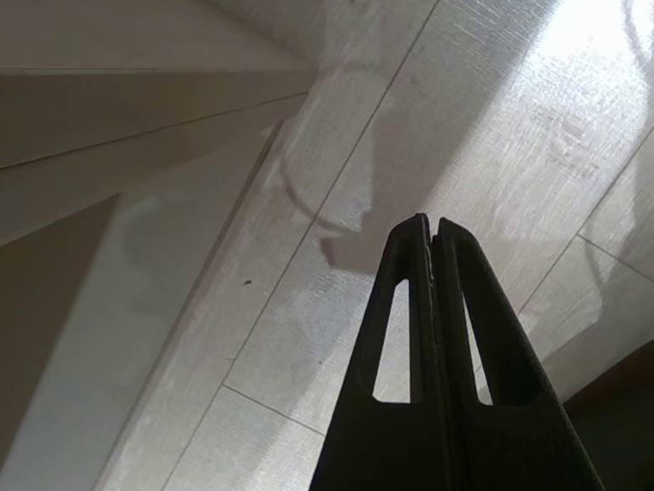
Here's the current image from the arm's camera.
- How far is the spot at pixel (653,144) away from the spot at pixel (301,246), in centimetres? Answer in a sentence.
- A straight line from the spot at pixel (653,144) to the spot at pixel (301,246) would be 30.1 centimetres long.
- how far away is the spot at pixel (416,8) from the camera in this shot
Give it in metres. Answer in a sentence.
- The spot at pixel (416,8) has a depth from the camera of 0.412 metres.
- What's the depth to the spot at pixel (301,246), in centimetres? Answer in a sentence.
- The camera is separated from the spot at pixel (301,246) by 48.2 centimetres.
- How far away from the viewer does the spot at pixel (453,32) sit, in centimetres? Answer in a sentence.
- The spot at pixel (453,32) appears at a camera distance of 41.4 centimetres.
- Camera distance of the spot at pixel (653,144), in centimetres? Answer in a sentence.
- The camera sees the spot at pixel (653,144) at a depth of 42.2 centimetres.
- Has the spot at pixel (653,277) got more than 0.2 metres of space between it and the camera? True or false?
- true
